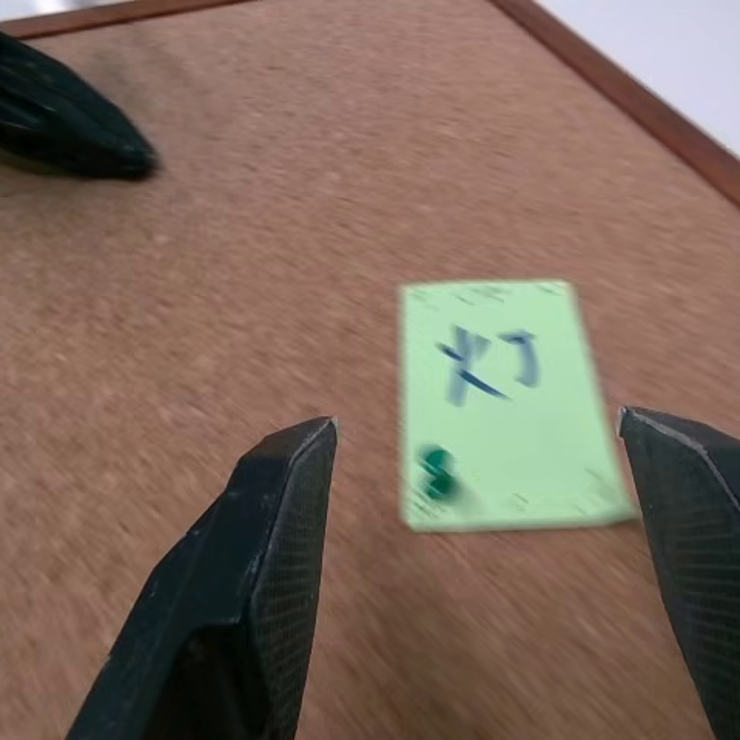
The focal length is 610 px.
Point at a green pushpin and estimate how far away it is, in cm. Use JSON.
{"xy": [438, 461], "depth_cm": 13.6}
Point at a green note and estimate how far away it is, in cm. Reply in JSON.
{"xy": [507, 432], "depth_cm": 14.8}
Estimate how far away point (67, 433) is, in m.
0.15
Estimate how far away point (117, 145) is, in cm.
19.7
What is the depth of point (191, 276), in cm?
17.8
